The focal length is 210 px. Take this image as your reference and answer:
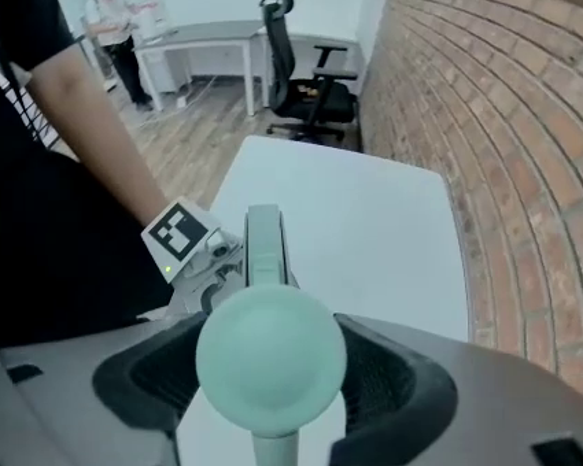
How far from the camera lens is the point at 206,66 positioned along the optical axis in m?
2.027

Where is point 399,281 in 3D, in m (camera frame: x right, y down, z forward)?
(0.219, 0.100, 0.397)

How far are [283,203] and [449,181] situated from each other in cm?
47.5

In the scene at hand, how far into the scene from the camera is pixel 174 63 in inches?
70.31

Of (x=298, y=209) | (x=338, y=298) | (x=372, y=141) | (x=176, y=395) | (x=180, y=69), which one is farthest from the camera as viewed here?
(x=180, y=69)

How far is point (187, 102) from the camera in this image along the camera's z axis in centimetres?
196.7

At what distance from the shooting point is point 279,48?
893 millimetres

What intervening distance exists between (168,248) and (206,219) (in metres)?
0.056

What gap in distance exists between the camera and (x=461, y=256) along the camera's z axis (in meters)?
0.426

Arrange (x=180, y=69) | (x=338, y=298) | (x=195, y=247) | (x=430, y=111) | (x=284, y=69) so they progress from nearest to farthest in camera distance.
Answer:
(x=195, y=247)
(x=338, y=298)
(x=430, y=111)
(x=284, y=69)
(x=180, y=69)

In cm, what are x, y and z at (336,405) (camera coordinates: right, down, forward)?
(8.0, 28.5, 29.1)

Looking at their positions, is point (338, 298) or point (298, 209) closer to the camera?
point (338, 298)

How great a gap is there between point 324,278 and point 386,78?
1441 mm

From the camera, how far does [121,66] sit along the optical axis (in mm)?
1445

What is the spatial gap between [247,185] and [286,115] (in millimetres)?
1032

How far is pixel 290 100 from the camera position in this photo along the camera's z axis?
47.36 inches

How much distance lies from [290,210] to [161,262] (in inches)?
11.86

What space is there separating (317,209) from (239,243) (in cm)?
24.2

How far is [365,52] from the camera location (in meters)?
1.548

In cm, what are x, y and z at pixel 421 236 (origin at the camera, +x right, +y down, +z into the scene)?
(30.3, 1.1, 44.7)

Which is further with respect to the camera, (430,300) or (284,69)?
(284,69)

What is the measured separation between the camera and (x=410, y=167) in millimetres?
548

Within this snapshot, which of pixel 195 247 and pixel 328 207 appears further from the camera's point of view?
pixel 328 207
